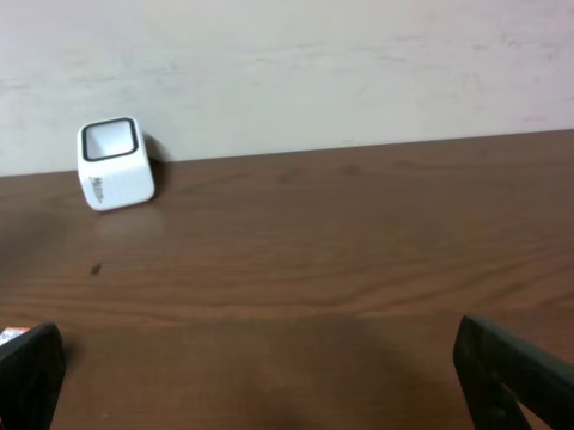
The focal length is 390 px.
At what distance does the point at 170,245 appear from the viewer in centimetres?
41.1

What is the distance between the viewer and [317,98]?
0.566 metres

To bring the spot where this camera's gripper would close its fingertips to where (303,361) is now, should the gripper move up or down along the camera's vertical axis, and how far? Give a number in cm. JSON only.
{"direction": "down", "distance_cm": 7.1}

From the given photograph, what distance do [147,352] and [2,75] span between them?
49.7cm

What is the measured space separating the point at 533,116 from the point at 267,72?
0.394 metres

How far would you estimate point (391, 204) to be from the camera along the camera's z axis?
17.91 inches

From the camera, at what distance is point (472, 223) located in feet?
1.356

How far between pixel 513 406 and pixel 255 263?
0.303 meters

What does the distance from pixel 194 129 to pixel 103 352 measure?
1.234 ft

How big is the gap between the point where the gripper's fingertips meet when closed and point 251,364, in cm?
20.0

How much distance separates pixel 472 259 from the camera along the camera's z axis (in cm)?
36.6

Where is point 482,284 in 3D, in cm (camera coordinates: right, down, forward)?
(16.2, 5.8, 33.8)

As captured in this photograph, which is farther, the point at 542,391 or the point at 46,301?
the point at 46,301

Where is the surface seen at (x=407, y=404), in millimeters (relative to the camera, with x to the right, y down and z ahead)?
(75, 119, 251)

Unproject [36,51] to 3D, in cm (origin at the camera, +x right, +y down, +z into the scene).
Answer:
(-35.3, -23.1, 51.3)

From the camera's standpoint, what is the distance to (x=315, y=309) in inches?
12.70

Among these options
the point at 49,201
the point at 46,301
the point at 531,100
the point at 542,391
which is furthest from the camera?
the point at 531,100

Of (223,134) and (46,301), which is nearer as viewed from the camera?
(46,301)

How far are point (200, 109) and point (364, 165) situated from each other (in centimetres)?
25.1

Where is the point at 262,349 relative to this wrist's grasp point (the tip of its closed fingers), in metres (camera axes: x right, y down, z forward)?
(-0.010, 0.066, 0.196)

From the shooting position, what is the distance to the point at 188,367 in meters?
0.280

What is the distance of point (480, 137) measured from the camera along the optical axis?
59.7cm

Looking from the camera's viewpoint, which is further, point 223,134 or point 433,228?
point 223,134

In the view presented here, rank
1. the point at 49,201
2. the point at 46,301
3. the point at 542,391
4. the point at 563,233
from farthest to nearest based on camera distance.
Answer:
the point at 49,201 → the point at 563,233 → the point at 46,301 → the point at 542,391

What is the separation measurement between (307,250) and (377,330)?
0.375 ft

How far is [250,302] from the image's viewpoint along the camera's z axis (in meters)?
0.333

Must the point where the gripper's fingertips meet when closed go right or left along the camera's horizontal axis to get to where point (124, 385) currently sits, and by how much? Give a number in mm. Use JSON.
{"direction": "left", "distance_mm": 108}
